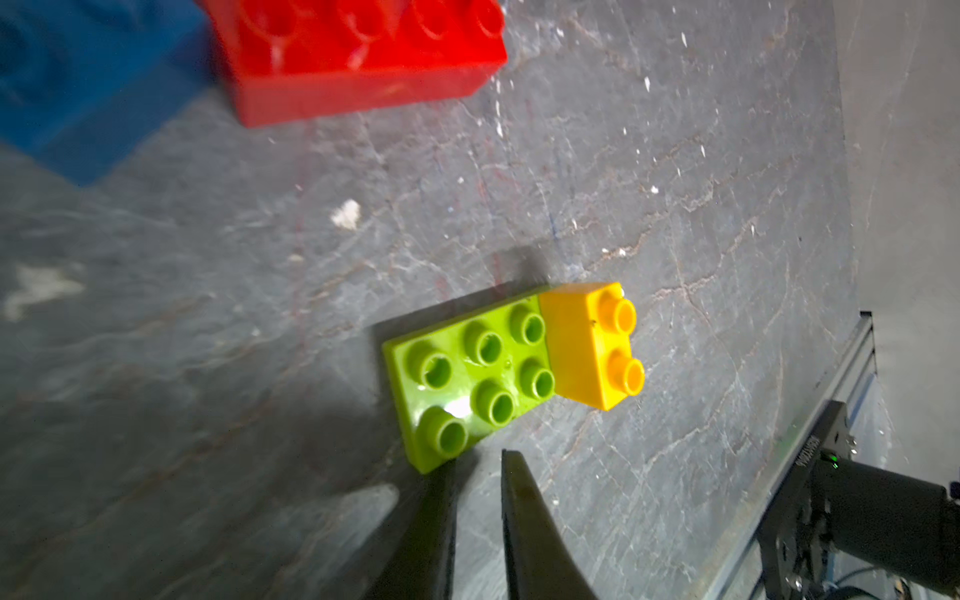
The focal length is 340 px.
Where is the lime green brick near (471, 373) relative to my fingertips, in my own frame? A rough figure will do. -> Left by 0 centimetres, then up by 3 centimetres, then forward by 1 centimetre
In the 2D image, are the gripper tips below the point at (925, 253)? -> Yes
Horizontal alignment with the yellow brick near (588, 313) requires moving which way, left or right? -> Right
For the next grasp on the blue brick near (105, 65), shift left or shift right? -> Left
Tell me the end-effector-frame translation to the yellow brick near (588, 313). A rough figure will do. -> Right by 3 centimetres, then up by 4 centimetres, then forward by 2 centimetres
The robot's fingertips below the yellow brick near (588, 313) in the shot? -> Yes
